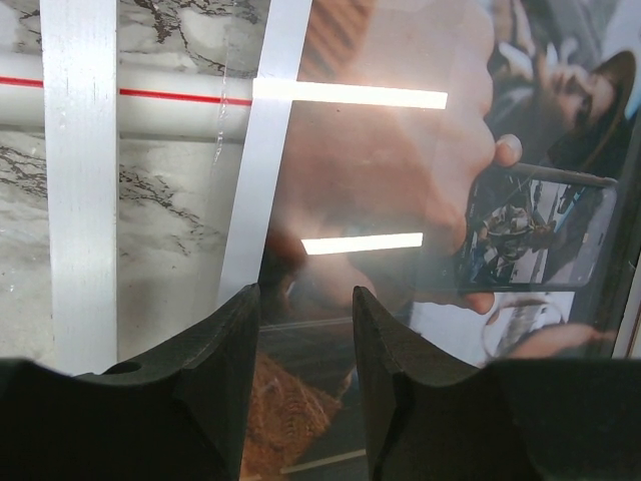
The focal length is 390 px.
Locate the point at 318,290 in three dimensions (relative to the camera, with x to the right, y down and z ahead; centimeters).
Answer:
(-0.2, 2.1, 18.4)

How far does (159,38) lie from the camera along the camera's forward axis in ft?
0.56

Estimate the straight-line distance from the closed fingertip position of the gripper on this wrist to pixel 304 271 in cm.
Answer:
3.1

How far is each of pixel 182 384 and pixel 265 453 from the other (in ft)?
0.49

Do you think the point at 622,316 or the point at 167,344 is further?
the point at 622,316

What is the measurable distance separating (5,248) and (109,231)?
6.4cm

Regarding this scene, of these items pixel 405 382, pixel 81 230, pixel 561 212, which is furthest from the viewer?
pixel 561 212

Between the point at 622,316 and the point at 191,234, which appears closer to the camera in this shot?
the point at 191,234

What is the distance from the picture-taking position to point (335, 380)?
198mm

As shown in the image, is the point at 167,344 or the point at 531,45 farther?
the point at 531,45

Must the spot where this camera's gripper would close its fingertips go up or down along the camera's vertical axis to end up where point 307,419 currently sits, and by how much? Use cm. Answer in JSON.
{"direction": "down", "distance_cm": 6.9}

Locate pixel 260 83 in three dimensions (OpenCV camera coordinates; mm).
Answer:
(-25, -64, 156)

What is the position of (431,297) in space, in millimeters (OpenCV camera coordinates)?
(56, 27, 206)

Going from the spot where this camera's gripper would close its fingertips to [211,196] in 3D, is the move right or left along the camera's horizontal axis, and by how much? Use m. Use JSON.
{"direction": "left", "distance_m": 0.046}

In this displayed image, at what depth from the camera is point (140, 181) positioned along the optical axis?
0.570ft

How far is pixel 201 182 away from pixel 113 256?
0.192 feet

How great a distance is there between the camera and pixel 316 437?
20.2cm

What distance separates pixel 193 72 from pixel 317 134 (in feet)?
0.21

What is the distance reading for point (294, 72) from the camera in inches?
6.25

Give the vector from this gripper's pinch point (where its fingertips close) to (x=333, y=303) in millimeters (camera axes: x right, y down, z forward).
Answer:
(11, 9, 39)

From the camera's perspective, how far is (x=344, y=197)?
0.18 m

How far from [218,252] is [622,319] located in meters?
0.26

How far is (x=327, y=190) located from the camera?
0.17m

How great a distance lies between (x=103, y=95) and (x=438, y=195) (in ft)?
0.48

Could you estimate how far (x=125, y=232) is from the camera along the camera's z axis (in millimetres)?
174

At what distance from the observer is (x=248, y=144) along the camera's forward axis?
159 mm

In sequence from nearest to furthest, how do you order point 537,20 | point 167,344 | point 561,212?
point 167,344 < point 537,20 < point 561,212
